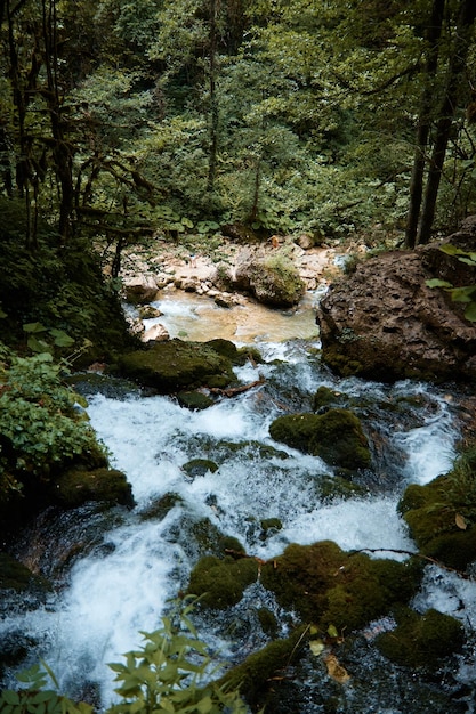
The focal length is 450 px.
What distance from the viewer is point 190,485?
450 centimetres

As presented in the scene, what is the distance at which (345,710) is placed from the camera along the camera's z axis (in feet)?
8.41

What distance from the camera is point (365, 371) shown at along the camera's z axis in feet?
24.3

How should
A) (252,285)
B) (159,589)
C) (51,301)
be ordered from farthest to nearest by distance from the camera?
(252,285)
(51,301)
(159,589)

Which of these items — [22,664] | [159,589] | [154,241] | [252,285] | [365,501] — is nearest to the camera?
[22,664]

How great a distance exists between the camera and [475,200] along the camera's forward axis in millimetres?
8367

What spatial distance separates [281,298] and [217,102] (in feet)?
22.9

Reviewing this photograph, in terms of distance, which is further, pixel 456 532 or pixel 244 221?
pixel 244 221

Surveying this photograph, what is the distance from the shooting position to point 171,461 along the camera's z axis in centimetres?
486

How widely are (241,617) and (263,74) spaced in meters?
14.4

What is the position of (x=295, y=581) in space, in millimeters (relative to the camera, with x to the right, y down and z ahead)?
(421, 1656, 3354)

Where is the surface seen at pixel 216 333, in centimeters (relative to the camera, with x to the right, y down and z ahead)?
(-51, -55, 1073)

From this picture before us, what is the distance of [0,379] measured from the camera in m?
3.83

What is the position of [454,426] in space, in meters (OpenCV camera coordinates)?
(2.85, 0.91, 5.97)

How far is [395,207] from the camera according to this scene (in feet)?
36.0

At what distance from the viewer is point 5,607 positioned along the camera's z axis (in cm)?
287

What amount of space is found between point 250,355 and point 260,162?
8.48 metres

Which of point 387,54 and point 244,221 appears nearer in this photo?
point 387,54

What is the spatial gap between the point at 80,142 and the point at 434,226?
682 centimetres

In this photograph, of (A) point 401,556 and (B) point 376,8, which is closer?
(A) point 401,556

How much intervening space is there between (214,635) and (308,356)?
245 inches

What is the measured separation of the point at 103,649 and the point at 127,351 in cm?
496

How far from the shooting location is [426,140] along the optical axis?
26.3 feet
